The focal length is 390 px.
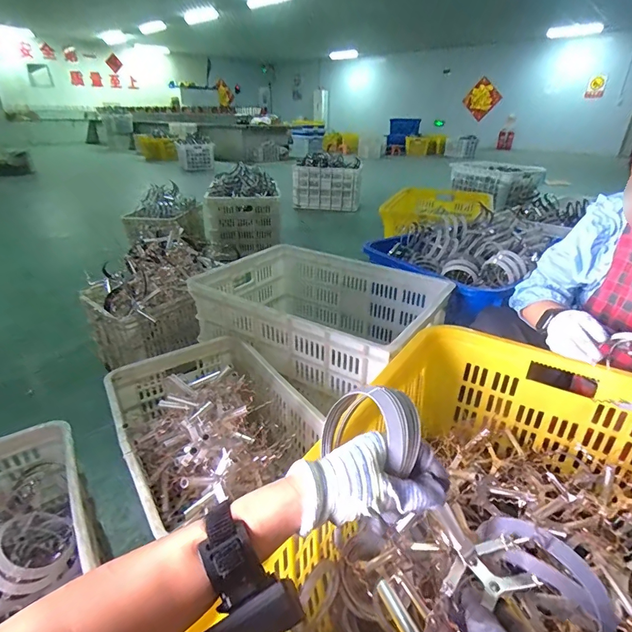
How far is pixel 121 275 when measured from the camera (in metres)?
1.31

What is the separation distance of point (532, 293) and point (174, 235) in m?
1.13

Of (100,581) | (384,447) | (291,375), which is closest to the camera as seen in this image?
(100,581)

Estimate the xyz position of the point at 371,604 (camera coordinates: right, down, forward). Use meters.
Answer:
(0.092, 0.479, 0.640)

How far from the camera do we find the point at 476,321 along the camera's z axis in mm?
986

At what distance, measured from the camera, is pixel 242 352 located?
1057 mm

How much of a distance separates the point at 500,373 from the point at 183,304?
3.354 ft

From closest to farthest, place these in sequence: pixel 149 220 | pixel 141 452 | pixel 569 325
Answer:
pixel 569 325
pixel 141 452
pixel 149 220

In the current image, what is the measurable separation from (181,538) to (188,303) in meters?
1.17

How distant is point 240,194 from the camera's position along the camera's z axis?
2.50 m

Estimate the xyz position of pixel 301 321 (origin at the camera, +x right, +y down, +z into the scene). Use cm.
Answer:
(-3.7, 1.4, 98.0)

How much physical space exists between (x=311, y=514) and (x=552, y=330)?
64.5 centimetres

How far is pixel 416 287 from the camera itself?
1268 millimetres

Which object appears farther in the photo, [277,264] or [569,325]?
[277,264]

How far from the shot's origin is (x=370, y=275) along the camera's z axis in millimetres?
1353

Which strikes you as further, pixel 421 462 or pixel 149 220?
pixel 149 220

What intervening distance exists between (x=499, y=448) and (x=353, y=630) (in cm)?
52.9

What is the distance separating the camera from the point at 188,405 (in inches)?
33.03

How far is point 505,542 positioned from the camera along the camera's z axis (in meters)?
0.32

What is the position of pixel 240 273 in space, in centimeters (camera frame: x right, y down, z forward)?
(-26.6, -15.0, 135.8)

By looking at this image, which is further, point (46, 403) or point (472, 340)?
point (46, 403)

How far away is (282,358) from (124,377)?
40.1 centimetres

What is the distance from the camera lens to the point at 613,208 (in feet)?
2.83
